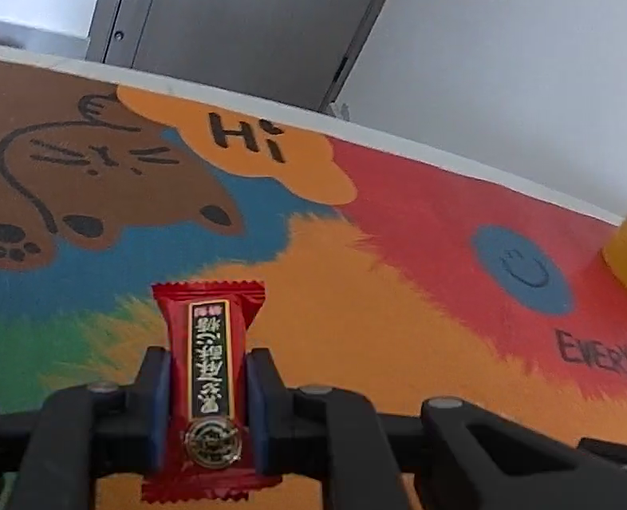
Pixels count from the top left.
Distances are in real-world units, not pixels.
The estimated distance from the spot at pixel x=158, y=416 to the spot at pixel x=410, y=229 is 293 mm.
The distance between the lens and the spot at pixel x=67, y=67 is 350 mm.
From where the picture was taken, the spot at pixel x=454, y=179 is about 467 mm away.
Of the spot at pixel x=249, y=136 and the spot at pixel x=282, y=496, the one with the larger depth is the spot at pixel x=249, y=136.
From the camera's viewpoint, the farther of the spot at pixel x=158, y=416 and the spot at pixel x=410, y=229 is the spot at pixel x=410, y=229.
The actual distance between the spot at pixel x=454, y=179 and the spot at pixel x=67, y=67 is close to 304 mm.
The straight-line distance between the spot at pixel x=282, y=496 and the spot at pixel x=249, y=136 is 242 mm.
